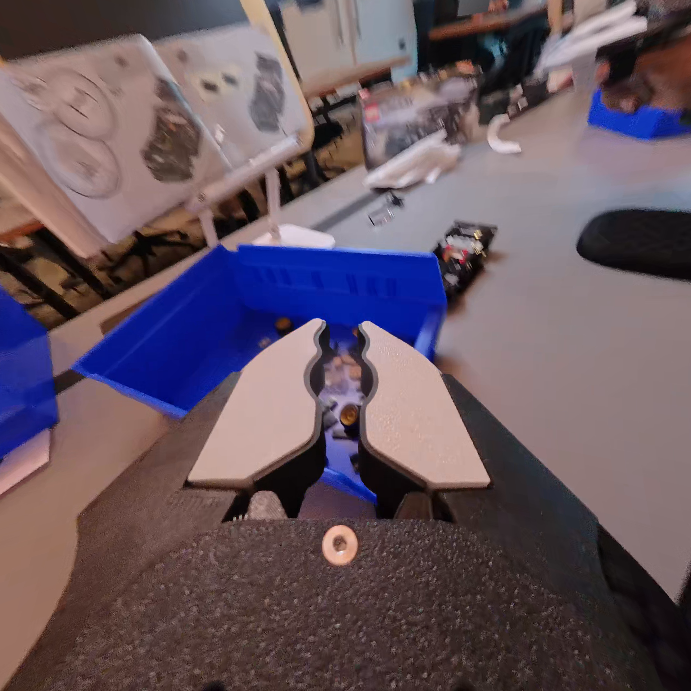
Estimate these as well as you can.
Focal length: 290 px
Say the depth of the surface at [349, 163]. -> About 302.7 centimeters
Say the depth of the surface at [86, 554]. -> About 5.0 centimeters
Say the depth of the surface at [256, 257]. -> About 36.2 centimeters
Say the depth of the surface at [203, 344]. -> About 37.7 centimeters
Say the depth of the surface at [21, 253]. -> About 145.9 centimeters
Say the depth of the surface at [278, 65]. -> About 41.4 centimeters
